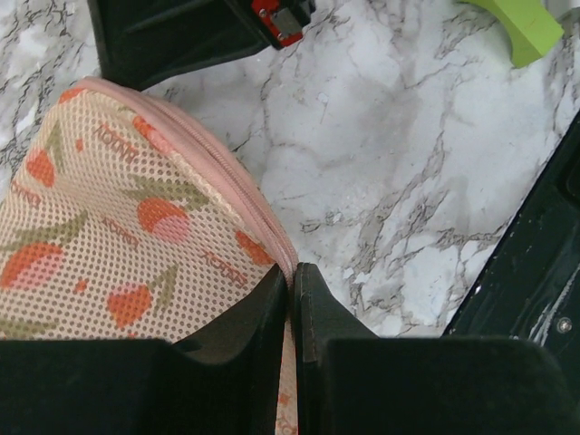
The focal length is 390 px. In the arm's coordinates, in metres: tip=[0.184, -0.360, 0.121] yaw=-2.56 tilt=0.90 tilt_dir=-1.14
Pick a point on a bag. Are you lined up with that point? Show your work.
Bag: at (130, 239)
Where the gripper would land, going straight down: (267, 252)
Gap right in the picture ≈ -0.068 m
Gap up in the picture ≈ 0.011 m
Picture right, in the arm's axes = (cos(yaw), sin(yaw)) = (cos(-2.56), sin(-2.56)) = (-0.836, -0.549)
Picture up, in the arm's axes = (-sin(yaw), cos(yaw)) = (0.549, -0.836)
Move = gap right × picture right + gap up × picture up = -0.068 × (-0.836, -0.549) + 0.011 × (0.549, -0.836) = (0.063, 0.028) m
Target = tip + move = (0.184, -0.360) + (0.063, 0.028) = (0.247, -0.332) m
Length of the move = √(0.063² + 0.028²) = 0.069 m
Lined up (within 0.02 m)? 0.069 ≥ 0.02, so no
